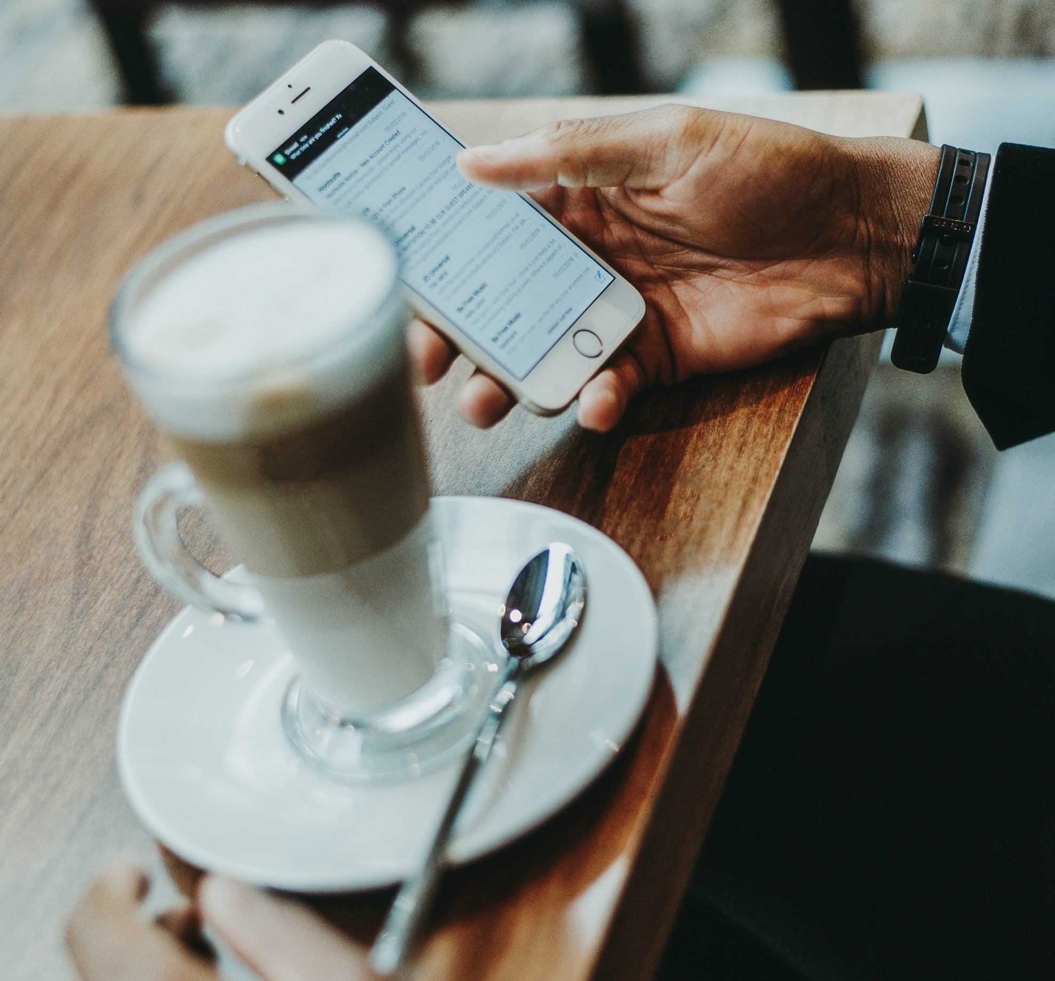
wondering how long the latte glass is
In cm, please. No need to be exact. 13
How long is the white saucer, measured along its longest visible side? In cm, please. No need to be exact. 13
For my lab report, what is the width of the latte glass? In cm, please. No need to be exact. 7
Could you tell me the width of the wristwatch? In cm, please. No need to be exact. 2
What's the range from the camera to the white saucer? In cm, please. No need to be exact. 34
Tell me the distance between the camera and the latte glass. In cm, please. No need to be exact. 33
